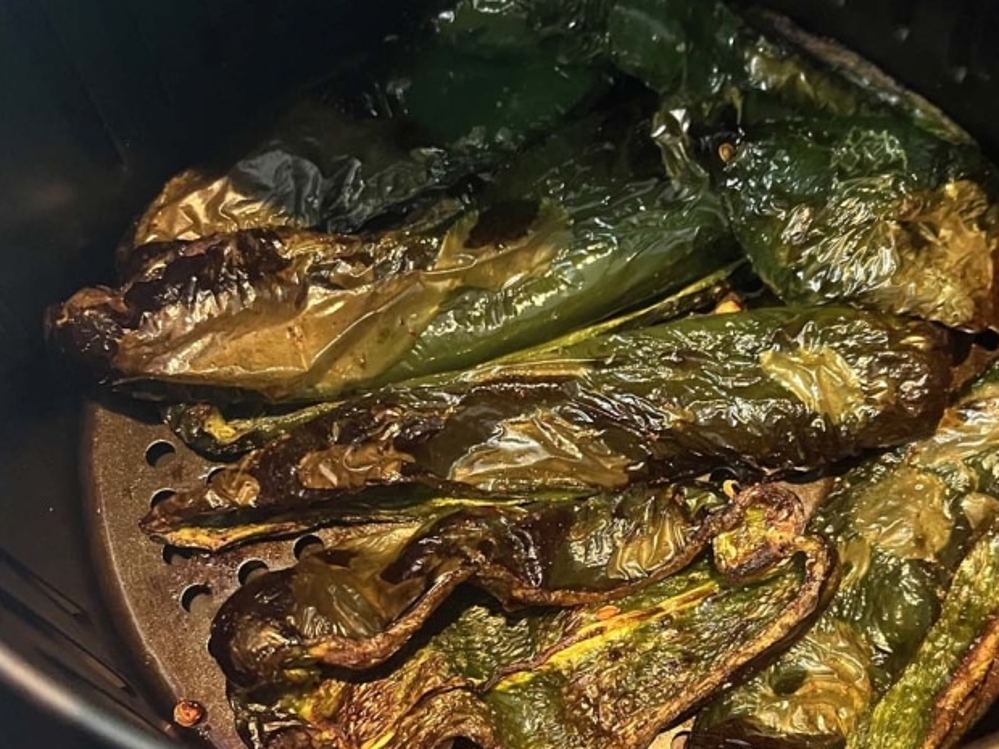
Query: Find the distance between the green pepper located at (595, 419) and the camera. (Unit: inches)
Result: It's 11.9 in away.
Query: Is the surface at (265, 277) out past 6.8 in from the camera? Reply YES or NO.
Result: YES
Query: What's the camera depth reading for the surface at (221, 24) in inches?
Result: It's 12.9 in away.
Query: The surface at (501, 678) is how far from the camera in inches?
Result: About 11.5 in.
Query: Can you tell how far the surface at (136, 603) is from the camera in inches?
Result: 12.4 in or so.
